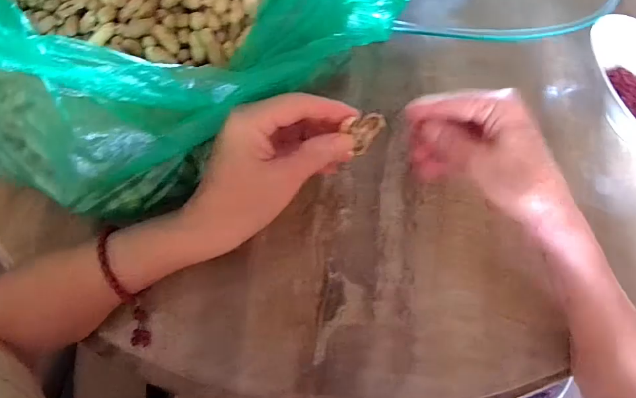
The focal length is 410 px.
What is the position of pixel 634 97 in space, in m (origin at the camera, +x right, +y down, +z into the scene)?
(0.360, -0.108, 0.351)

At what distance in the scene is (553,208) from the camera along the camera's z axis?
216 millimetres

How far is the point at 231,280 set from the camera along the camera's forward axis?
0.952 feet

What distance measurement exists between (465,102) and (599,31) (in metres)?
0.31

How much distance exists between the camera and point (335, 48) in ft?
0.87

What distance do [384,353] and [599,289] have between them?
0.16 metres

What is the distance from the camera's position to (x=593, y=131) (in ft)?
1.15

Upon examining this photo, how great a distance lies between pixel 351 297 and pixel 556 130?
263 millimetres

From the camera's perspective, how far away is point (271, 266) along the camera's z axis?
0.969ft

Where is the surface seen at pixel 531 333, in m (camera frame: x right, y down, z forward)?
(0.163, 0.112, 0.277)

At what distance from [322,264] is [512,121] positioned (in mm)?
166

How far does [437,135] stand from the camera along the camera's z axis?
0.27 metres

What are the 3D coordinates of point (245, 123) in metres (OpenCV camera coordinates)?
(-0.042, -0.042, 0.229)

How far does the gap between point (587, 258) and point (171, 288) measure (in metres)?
0.29

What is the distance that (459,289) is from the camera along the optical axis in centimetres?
29.2

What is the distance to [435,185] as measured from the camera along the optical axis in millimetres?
324

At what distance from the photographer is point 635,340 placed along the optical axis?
0.22 m
